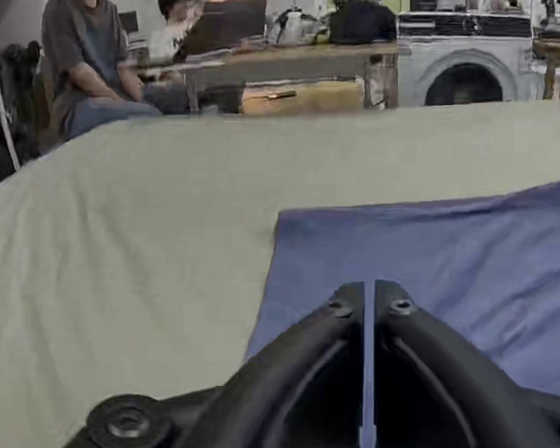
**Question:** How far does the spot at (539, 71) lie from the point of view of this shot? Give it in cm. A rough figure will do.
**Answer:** about 102 cm

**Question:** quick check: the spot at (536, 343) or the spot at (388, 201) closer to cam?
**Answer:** the spot at (536, 343)

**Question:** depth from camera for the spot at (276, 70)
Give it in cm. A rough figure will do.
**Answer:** about 111 cm

